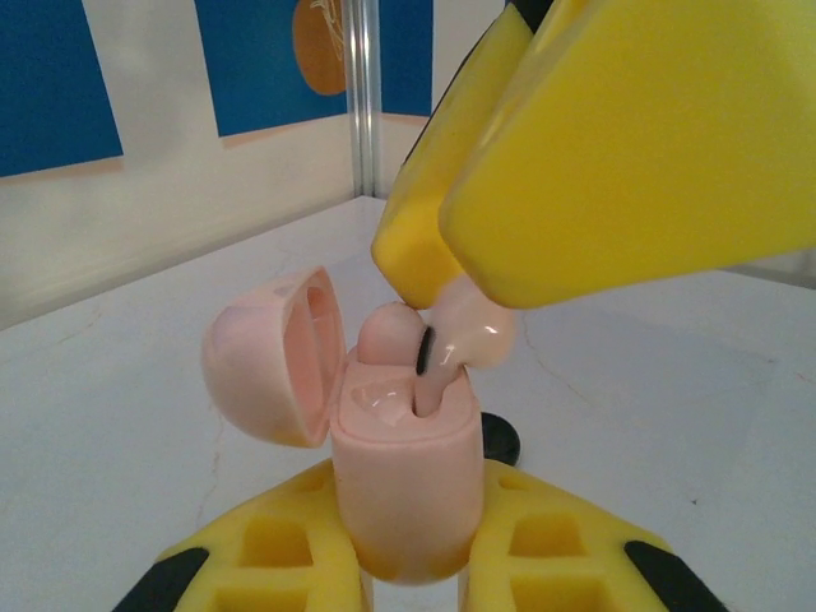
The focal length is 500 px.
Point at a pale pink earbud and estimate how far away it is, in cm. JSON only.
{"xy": [472, 332], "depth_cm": 7.3}
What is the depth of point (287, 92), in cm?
70.7
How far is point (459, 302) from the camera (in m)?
0.076
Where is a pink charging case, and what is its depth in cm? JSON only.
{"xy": [282, 376], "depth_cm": 6.2}
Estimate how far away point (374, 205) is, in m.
0.791
